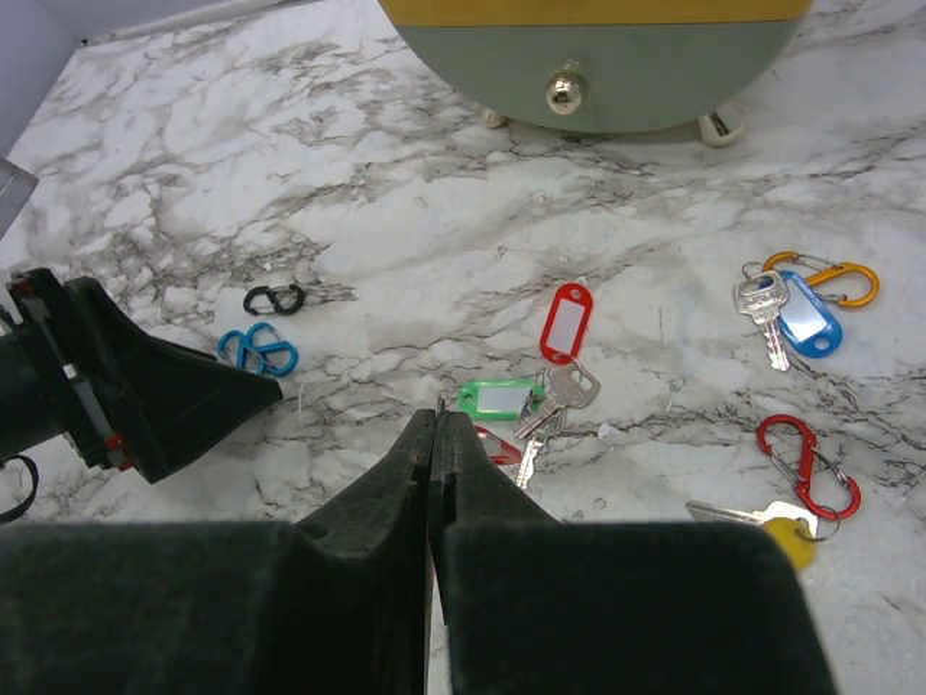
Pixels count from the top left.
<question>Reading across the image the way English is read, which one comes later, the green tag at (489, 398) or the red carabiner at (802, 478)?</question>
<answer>the red carabiner</answer>
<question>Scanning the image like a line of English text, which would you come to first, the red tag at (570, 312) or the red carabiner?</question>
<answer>the red tag</answer>
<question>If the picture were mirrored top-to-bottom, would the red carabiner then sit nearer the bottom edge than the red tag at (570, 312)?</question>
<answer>no</answer>
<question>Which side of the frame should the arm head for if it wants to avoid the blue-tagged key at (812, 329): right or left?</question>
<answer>left</answer>
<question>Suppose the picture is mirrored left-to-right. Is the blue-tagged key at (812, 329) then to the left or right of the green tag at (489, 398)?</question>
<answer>left</answer>
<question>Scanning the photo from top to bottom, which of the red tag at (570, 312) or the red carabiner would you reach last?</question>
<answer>the red carabiner</answer>
